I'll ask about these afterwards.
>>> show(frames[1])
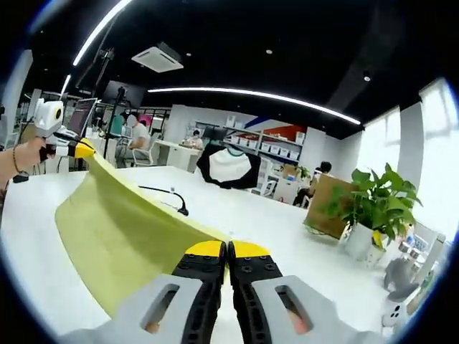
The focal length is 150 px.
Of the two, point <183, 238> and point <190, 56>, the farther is point <190, 56>.
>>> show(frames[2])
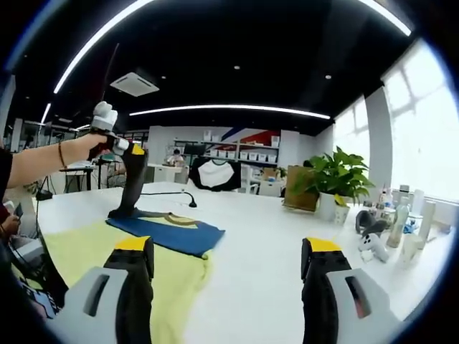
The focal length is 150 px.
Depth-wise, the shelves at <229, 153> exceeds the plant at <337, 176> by 4.72 m.
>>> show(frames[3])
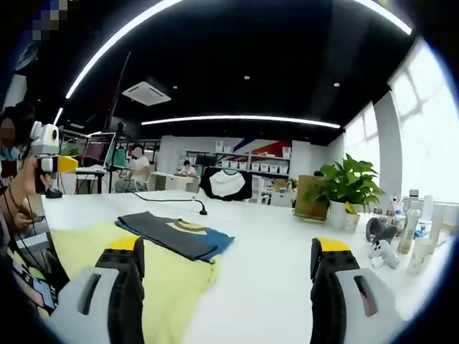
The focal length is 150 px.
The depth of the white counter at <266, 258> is 0.31 m.
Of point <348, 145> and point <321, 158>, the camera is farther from point <321, 158>.
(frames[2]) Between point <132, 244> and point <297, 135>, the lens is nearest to point <132, 244>.
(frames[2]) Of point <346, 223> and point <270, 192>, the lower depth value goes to point <346, 223>.
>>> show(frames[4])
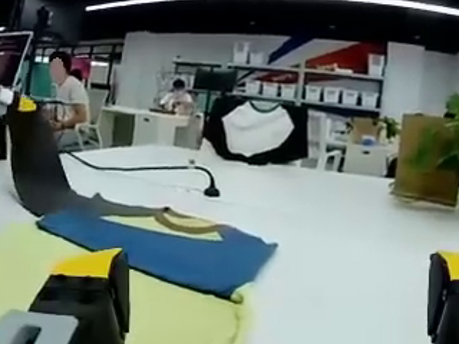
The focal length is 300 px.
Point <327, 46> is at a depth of 4.68 m.
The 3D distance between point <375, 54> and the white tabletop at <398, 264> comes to 5.10 m.
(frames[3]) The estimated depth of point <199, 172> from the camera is 4.43 m.
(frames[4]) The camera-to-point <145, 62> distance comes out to 5.71 m.
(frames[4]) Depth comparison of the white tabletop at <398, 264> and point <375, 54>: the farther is point <375, 54>.
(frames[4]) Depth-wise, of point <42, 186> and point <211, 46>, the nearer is point <42, 186>.
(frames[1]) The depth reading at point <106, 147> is 1.46 m.
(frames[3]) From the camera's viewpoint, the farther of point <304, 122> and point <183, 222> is point <304, 122>.
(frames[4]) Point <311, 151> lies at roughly 2.47 m from the camera.
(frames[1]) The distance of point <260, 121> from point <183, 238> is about 5.04 m.
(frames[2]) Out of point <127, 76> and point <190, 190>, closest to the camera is point <190, 190>.
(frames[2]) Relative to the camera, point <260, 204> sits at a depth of 0.86 m.
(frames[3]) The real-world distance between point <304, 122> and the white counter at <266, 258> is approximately 3.93 m.
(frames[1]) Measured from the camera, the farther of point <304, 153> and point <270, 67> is point <304, 153>.
